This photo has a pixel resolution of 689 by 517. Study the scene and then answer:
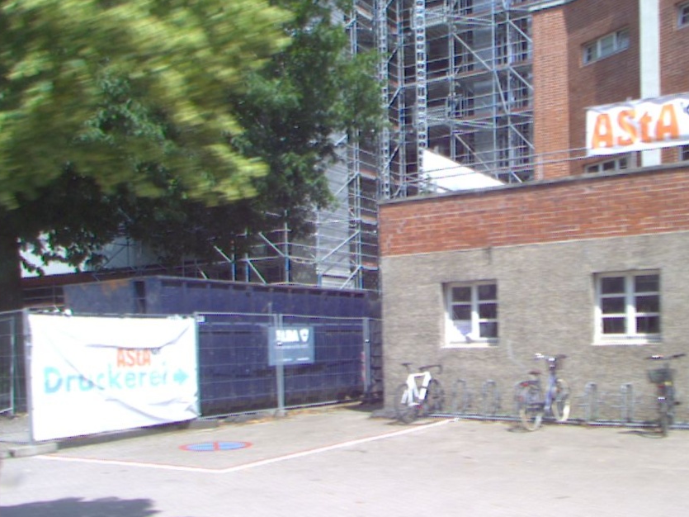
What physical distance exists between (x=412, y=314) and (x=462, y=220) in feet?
6.51

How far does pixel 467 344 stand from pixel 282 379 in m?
3.87

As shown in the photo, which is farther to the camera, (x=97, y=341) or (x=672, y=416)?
(x=97, y=341)

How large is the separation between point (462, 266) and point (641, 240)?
10.9 feet

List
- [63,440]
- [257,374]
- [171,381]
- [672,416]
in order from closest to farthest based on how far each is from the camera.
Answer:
[672,416], [63,440], [171,381], [257,374]

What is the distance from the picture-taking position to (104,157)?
4907 millimetres

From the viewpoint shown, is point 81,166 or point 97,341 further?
point 97,341

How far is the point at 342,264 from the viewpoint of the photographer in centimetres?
3558

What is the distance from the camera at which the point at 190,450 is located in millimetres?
11404

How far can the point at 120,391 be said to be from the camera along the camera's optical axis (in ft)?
42.9

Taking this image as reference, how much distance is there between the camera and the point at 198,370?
14.6 metres

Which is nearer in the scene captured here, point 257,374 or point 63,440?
point 63,440

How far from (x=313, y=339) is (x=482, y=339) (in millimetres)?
4781

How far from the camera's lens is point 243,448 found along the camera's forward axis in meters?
11.4

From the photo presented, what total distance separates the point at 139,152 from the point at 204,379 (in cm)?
1093

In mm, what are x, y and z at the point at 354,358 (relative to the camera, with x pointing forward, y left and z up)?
(19813, -266, -2353)

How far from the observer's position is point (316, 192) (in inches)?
1037

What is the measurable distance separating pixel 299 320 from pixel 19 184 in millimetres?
13636

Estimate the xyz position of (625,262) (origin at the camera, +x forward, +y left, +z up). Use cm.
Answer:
(1327, -471, -5)

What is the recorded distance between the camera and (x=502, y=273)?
1457 cm

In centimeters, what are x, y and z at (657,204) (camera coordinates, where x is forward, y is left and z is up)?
(1308, -514, 86)

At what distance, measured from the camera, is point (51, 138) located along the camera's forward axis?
482 cm

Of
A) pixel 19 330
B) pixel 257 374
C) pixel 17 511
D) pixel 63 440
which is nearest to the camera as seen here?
pixel 17 511
